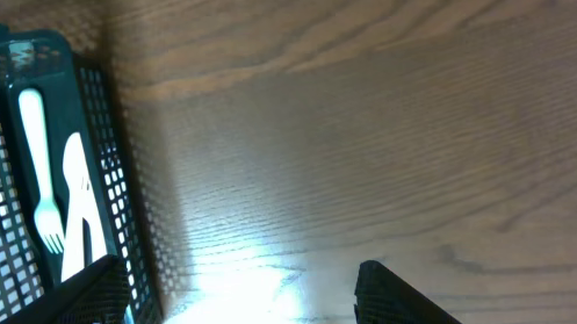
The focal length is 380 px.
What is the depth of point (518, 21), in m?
0.305
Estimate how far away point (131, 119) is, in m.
0.348
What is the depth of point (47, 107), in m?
0.349
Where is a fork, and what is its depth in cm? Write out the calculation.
Pixel: (48, 220)
Edges: (27, 90), (53, 252)
Span in pixels = √((53 − 27)² + (252 − 90)²) = 164 px
Real span ≈ 15.5 cm
Distance from the camera = focal length × real span / span in pixels = 380 × 15.5 / 164 = 35.9 cm
